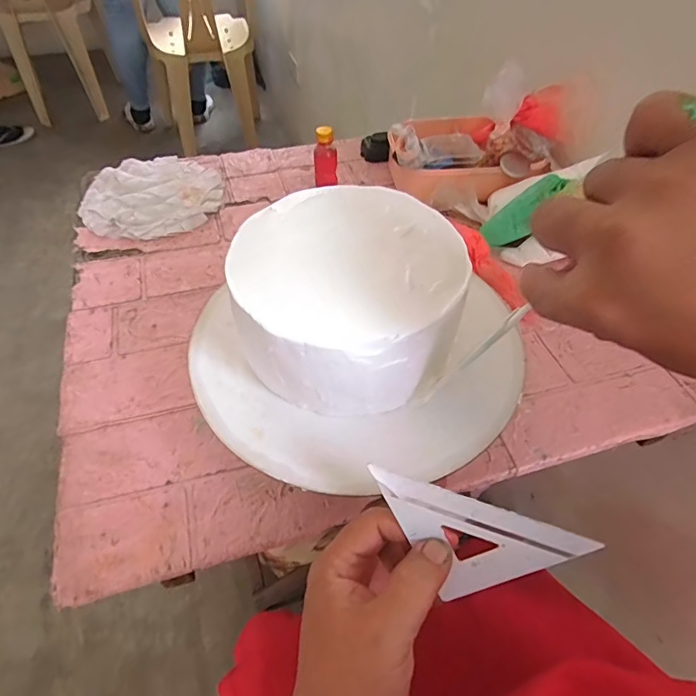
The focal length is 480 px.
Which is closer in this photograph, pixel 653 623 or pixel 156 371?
pixel 156 371

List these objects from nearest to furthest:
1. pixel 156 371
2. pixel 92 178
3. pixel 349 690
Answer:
pixel 349 690 → pixel 156 371 → pixel 92 178

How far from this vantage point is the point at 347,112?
4.703 feet

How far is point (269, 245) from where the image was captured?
0.305 meters

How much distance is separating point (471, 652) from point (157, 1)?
2306 millimetres

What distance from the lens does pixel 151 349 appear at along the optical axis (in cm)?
48.4

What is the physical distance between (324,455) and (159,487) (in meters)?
0.173

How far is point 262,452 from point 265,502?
102mm

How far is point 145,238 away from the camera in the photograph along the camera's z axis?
591 millimetres

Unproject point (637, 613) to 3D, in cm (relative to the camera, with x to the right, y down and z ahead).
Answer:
(42.4, 38.8, 69.8)

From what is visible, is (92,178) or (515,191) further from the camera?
(92,178)

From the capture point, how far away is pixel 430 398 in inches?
12.91

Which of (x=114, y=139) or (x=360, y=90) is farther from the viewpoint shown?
(x=114, y=139)

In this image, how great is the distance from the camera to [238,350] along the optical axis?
349 millimetres

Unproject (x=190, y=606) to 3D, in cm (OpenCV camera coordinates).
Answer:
(-30.1, 49.4, 91.0)

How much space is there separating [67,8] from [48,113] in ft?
1.406

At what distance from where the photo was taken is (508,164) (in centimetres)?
63.1

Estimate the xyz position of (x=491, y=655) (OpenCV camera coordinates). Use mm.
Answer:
(142, 306, 473)

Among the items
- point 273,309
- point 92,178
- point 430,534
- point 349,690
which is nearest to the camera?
point 349,690

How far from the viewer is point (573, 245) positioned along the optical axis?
6.86 inches

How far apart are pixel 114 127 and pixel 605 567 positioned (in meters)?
2.407

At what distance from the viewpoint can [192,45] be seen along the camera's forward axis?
1.645 meters

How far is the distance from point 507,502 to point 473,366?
67.8 cm
